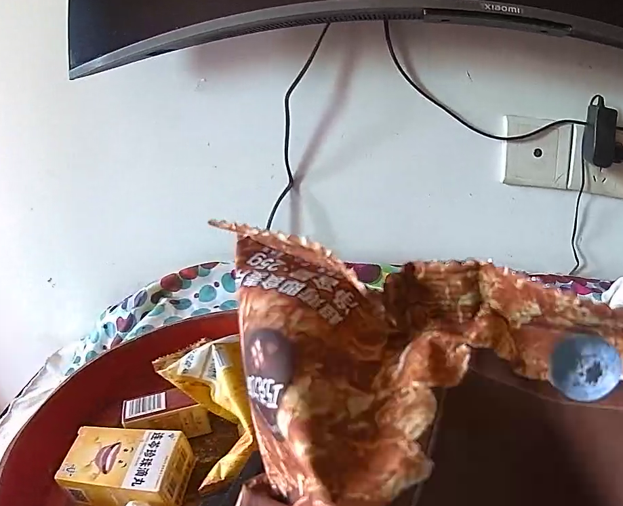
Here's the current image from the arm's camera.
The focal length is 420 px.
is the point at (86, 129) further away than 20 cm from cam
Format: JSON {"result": true}
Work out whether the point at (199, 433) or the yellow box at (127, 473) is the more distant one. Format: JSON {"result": "point at (199, 433)"}
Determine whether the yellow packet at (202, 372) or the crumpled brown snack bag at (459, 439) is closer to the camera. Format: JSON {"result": "crumpled brown snack bag"}
